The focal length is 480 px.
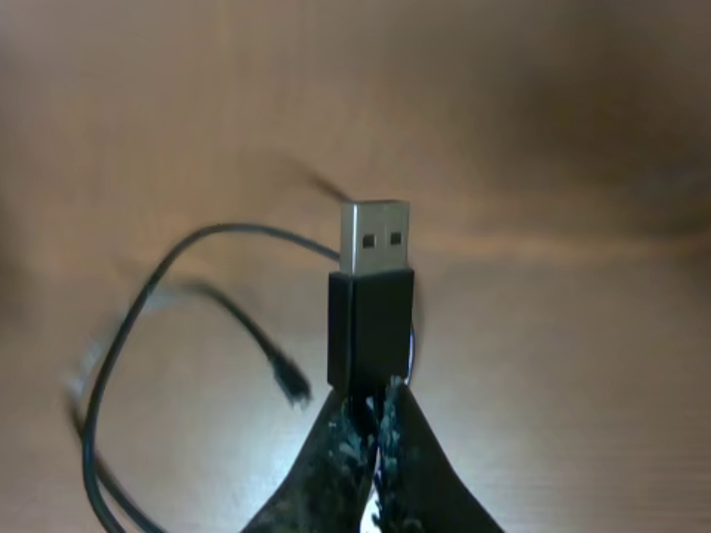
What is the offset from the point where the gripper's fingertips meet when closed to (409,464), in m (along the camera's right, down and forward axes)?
(0.007, -0.006, -0.026)

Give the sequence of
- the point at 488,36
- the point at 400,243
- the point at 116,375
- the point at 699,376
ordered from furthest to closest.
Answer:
the point at 116,375, the point at 488,36, the point at 699,376, the point at 400,243

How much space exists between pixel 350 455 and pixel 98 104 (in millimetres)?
331

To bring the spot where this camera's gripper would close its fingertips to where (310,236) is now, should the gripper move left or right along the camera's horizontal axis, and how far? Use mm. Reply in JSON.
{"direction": "left", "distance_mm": 28}

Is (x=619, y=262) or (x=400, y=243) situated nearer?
(x=400, y=243)

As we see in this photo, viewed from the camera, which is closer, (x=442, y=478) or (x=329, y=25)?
(x=442, y=478)

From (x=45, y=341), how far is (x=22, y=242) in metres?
0.069

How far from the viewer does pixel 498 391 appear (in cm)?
26.7

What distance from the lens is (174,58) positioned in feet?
1.030

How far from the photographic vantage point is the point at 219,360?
11.58 inches

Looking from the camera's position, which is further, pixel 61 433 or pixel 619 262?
pixel 61 433

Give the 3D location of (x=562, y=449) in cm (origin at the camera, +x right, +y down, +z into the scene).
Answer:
(11.3, 10.0, 25.9)

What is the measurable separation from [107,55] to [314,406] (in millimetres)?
269

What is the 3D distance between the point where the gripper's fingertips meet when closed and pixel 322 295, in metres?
0.194

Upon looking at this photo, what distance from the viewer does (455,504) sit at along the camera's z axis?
0.061 m

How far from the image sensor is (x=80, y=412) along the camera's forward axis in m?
0.306

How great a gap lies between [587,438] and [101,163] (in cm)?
34.0

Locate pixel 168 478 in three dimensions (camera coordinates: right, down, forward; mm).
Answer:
(-114, 130, 294)

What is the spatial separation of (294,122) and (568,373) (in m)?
0.217

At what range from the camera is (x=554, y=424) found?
0.856 ft

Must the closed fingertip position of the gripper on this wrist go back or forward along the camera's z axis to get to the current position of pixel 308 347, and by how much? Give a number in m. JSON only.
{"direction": "forward", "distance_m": 0.191}

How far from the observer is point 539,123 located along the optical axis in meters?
0.274

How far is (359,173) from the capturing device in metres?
0.288

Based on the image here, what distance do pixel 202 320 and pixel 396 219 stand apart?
0.750 feet

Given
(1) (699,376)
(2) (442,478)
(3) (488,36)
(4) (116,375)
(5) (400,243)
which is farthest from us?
(4) (116,375)

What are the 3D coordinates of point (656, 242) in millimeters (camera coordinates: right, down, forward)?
(165, -13, 259)

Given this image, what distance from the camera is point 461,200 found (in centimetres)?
27.8
